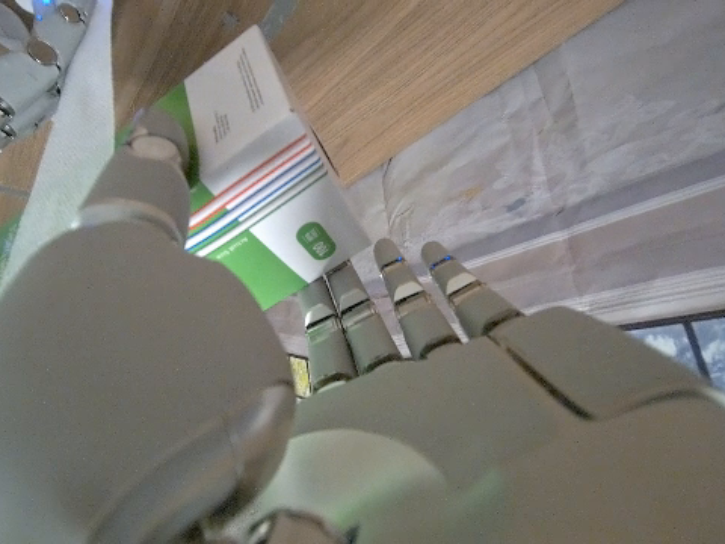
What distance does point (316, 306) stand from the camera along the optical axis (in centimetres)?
14.4

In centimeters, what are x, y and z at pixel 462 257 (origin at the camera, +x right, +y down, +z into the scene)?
(12.5, -1.6, 43.5)

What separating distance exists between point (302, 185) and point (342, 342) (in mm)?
56

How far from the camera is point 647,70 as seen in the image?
0.35 meters

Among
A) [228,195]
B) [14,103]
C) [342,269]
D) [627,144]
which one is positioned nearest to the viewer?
[228,195]

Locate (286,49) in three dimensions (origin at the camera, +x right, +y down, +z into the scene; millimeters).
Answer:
(-80, -212, 349)

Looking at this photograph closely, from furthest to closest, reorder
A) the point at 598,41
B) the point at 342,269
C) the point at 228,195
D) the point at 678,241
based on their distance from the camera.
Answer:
1. the point at 598,41
2. the point at 678,241
3. the point at 342,269
4. the point at 228,195

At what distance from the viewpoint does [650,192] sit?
0.33m

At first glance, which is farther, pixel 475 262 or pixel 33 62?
pixel 475 262

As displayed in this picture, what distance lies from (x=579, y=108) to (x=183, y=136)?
421 millimetres

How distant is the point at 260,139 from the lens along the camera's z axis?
0.331 ft

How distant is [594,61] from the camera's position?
38.4cm

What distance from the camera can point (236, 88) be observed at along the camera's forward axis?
11.1 centimetres

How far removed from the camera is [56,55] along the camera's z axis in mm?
201

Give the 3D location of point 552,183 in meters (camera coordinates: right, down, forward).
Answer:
(0.204, -0.088, 0.383)

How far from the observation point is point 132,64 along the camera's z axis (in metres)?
0.33

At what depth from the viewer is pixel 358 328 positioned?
5.12 inches

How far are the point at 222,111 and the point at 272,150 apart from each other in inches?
0.93

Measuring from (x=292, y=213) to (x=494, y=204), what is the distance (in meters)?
0.36

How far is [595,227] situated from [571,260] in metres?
0.04

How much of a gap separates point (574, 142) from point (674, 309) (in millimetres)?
177

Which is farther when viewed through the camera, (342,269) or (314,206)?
(342,269)

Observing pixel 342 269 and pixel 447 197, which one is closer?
pixel 342 269
